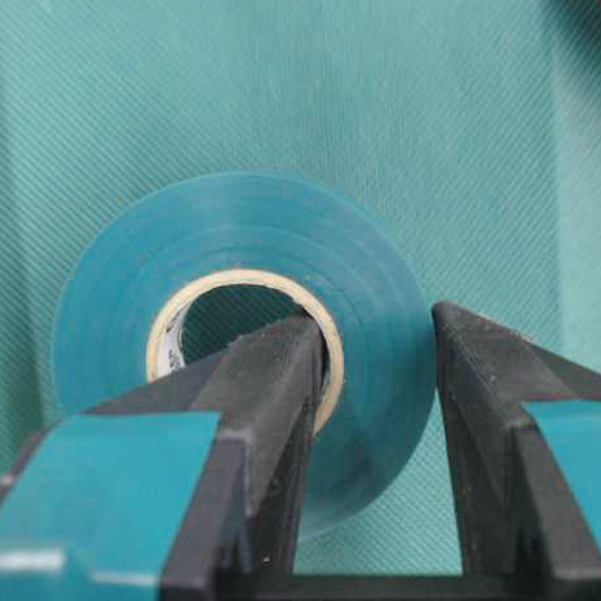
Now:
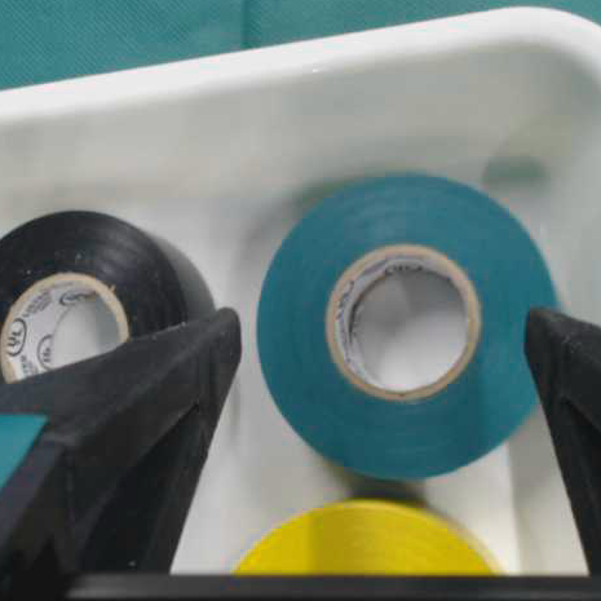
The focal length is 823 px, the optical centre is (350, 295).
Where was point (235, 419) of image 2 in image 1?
out of view
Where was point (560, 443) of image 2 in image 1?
on the gripper
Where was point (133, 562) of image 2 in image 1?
on the gripper
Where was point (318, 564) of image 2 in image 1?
out of view
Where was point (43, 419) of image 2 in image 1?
on the gripper
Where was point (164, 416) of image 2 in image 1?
on the gripper
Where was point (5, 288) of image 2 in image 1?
out of view
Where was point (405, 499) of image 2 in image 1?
out of view
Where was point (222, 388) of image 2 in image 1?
on the gripper
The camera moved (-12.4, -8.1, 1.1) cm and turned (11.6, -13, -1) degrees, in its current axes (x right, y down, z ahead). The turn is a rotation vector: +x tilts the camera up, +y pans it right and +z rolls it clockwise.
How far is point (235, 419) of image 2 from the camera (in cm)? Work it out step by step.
Same point in image 1: out of view, so can't triangulate
Depth ≈ 21.4 cm
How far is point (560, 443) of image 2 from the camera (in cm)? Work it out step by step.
Same point in image 1: it moves with the camera, so can't triangulate
Depth ≈ 14.4 cm
